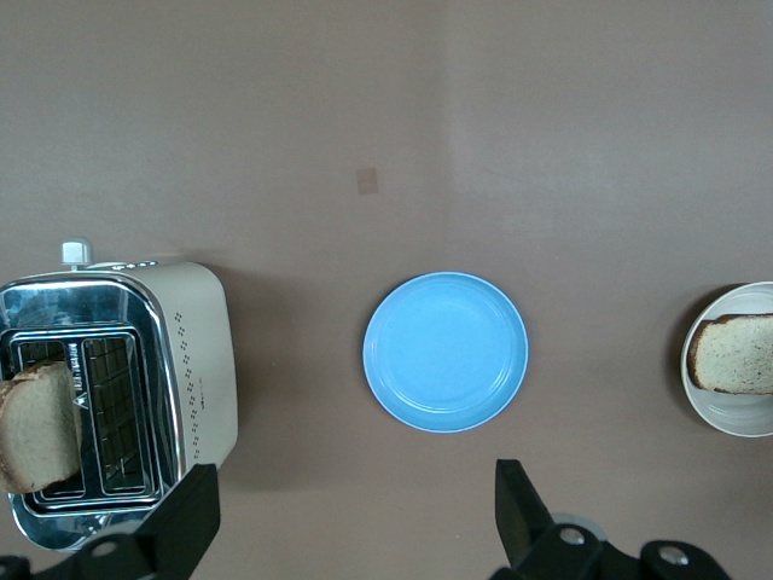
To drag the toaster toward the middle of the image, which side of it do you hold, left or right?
right
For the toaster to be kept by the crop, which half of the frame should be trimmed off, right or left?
right
